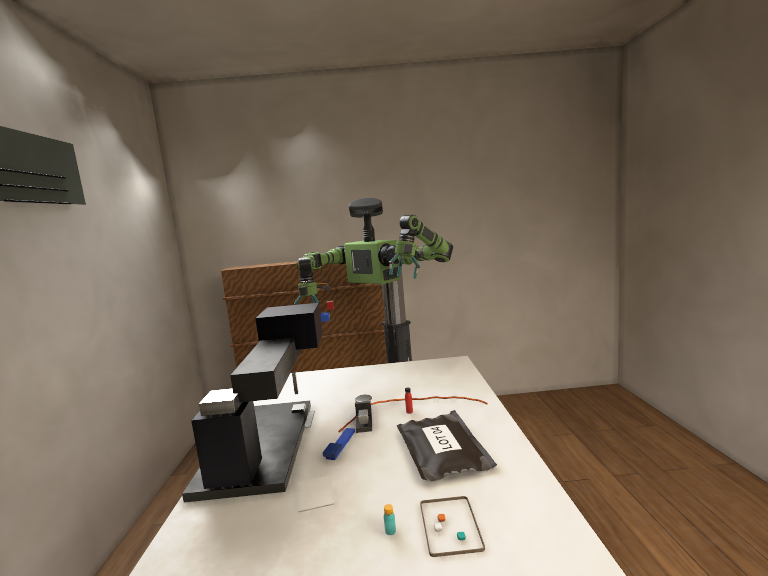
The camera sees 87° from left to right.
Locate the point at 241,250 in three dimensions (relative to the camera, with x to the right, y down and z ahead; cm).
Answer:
(-106.0, -27.9, 301.9)

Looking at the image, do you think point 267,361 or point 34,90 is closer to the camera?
point 267,361

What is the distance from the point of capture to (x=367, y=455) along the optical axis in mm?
1346

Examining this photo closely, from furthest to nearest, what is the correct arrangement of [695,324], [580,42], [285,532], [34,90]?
1. [580,42]
2. [695,324]
3. [34,90]
4. [285,532]

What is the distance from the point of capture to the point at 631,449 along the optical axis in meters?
2.450

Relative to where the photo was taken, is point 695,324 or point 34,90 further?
point 695,324

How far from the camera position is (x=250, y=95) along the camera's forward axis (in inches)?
111.76

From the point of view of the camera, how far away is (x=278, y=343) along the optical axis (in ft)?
4.875

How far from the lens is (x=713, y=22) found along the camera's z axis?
2143 millimetres

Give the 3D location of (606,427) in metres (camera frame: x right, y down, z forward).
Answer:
(1.483, 0.930, 2.706)

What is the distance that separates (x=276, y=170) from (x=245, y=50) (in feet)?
2.517

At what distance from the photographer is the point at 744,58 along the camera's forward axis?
1.992 meters

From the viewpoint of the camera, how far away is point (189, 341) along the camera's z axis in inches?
119.86

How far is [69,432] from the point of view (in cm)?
181.5

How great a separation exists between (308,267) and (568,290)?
7.319ft

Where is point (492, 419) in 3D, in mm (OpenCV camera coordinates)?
(401, 487, 1502)

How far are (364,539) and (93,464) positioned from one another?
5.442ft

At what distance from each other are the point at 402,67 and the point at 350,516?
279.5 centimetres

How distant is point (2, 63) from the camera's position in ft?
5.404

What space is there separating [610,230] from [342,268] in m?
2.066

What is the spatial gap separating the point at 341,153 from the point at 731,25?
7.435 ft

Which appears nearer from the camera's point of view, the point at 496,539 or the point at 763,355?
the point at 496,539

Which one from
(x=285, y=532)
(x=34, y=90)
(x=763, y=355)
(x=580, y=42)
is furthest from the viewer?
(x=580, y=42)
